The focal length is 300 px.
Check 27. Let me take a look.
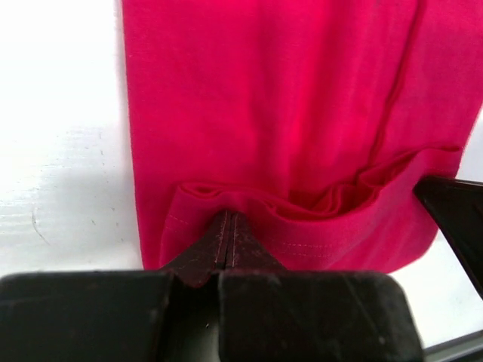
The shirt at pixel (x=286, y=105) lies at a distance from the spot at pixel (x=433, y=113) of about 4.1 inches.
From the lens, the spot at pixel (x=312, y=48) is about 5.3 inches away.
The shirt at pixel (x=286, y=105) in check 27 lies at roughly 5.4 inches from the camera.
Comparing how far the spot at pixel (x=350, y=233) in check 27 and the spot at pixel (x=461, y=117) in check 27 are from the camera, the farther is the spot at pixel (x=461, y=117) in check 27.
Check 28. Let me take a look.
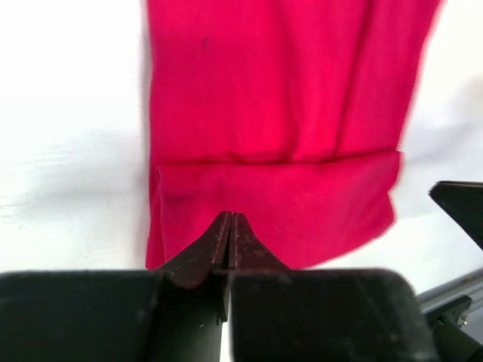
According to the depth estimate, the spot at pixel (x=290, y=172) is 7.7 inches from the camera.
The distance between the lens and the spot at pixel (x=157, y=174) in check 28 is 6.6 inches.
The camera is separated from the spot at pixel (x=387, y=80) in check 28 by 8.6 inches.
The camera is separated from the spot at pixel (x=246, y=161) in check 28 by 7.6 inches.
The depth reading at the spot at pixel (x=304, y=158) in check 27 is 6.1 inches.
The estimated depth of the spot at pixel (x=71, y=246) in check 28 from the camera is 6.6 inches.
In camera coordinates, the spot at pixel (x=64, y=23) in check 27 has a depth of 3.9 inches.
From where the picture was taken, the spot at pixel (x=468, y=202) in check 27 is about 6.6 inches away.
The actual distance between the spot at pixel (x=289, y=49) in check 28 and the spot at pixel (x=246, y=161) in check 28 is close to 2.9 inches.
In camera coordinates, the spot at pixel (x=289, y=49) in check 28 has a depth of 6.9 inches.
